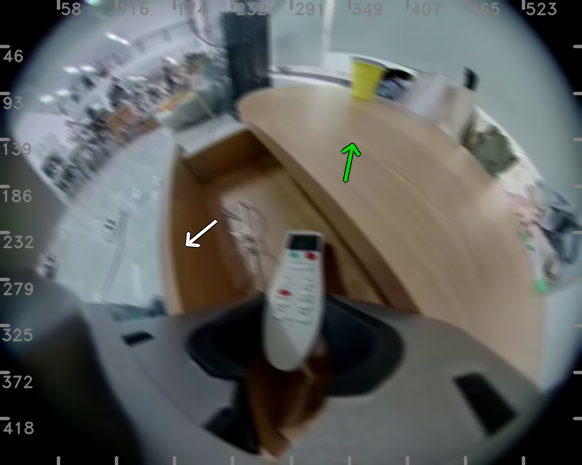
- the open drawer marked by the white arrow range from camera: 10.6cm
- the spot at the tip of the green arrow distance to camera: 8.9cm
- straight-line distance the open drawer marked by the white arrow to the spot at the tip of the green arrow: 16.1cm
